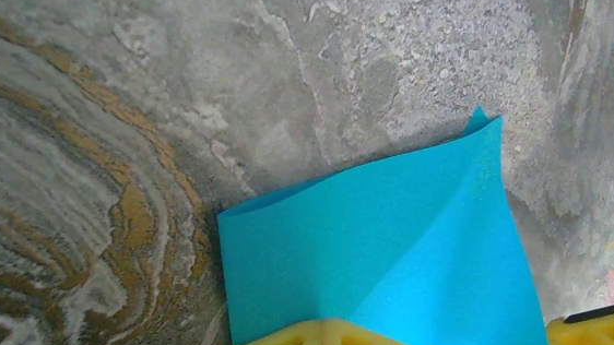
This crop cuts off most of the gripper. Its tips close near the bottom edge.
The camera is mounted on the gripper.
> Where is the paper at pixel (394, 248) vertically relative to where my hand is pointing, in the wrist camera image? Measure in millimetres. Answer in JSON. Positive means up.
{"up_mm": 13}
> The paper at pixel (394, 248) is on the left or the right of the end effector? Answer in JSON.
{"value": "right"}
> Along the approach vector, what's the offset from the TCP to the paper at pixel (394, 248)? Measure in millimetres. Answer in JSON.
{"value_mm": 17}
